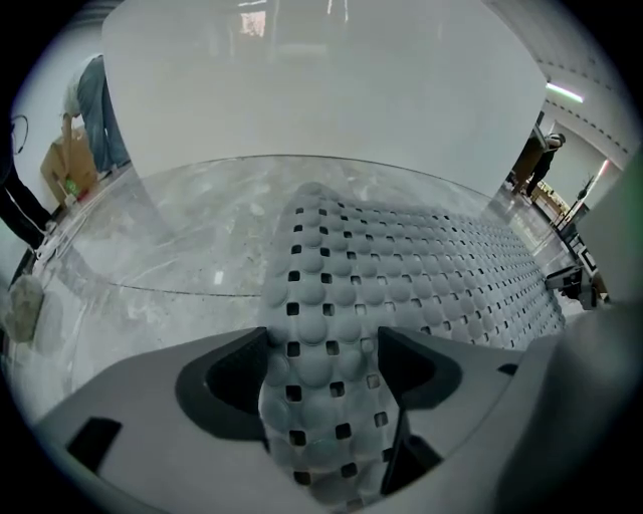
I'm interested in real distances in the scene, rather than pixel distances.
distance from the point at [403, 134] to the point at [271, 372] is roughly 49.6 cm
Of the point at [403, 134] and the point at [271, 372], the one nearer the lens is the point at [271, 372].
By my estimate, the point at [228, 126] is 27.4 cm from the camera.
